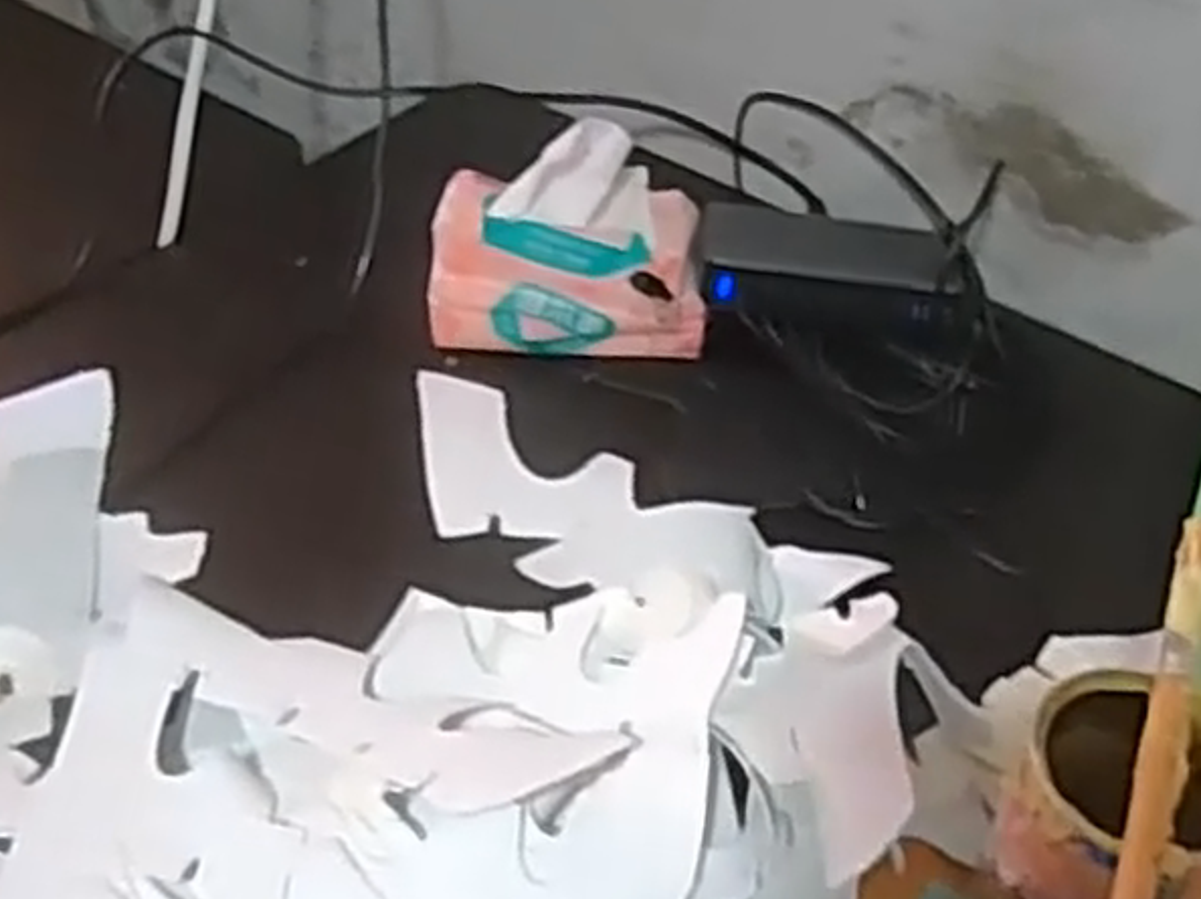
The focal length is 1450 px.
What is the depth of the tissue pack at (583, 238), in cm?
72.1
